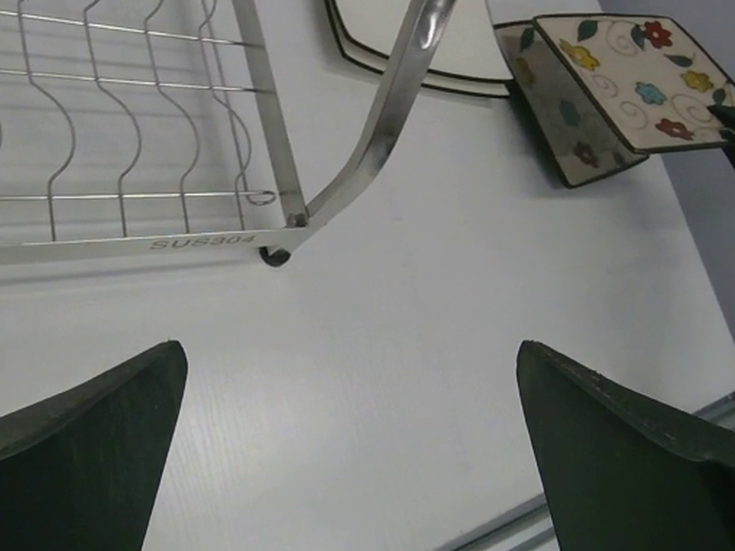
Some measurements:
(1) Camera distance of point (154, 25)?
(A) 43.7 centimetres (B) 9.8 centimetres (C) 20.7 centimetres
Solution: (A) 43.7 centimetres
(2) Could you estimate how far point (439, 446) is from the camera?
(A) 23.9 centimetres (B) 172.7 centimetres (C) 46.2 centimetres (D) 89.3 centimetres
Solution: (C) 46.2 centimetres
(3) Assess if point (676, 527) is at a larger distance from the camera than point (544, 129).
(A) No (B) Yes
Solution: (A) No
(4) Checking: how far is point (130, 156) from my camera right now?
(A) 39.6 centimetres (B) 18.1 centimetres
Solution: (A) 39.6 centimetres
